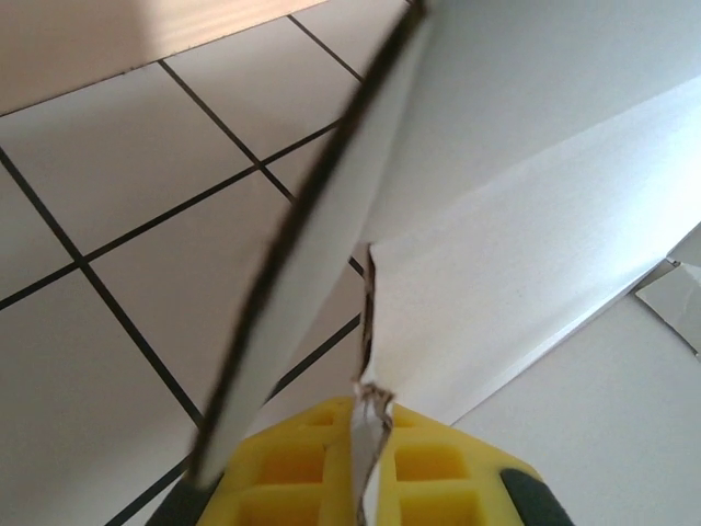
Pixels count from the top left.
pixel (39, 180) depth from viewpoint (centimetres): 20.8
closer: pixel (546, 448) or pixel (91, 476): pixel (91, 476)
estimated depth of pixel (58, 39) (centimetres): 21.4
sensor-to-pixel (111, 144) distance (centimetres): 22.6
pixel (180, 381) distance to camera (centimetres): 17.8
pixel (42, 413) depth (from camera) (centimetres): 16.4
